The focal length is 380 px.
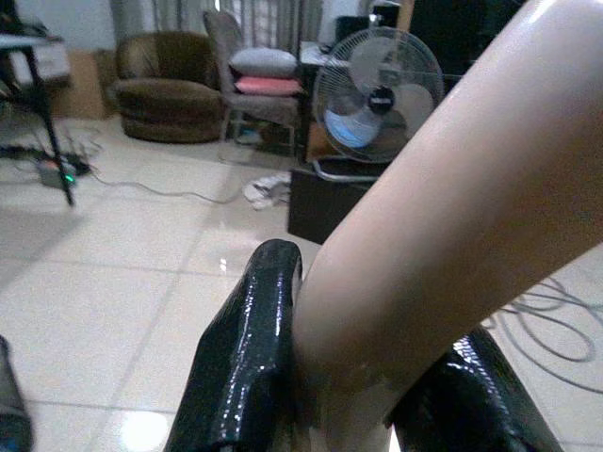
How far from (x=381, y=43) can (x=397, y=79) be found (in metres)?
0.119

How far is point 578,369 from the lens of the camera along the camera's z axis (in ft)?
3.348

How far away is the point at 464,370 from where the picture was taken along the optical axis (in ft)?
0.199

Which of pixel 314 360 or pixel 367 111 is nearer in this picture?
pixel 314 360

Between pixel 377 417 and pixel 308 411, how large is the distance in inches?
0.46

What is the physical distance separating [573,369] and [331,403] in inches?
49.41

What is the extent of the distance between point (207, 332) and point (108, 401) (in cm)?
99.6

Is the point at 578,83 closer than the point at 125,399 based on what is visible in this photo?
Yes

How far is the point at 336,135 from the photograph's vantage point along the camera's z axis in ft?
4.193

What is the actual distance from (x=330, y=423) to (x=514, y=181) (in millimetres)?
49

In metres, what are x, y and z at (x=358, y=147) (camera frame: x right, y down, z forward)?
(0.194, -0.251, 1.290)

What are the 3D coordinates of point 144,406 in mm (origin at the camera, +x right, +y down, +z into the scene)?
(-356, 421, 869)

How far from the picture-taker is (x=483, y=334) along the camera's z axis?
6.6 centimetres

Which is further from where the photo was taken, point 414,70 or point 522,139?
point 414,70

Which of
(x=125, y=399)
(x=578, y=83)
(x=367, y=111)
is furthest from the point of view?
(x=367, y=111)

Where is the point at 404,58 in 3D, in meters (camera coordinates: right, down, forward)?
(0.326, -0.512, 1.196)

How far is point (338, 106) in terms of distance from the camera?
1.257m

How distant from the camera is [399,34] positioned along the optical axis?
46.29 inches

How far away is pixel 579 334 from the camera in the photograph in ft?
3.706

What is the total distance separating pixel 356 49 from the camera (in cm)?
118.9

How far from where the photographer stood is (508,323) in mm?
1150

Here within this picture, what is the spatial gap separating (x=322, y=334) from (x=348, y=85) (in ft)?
4.161

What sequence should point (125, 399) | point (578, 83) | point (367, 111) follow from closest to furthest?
point (578, 83)
point (125, 399)
point (367, 111)
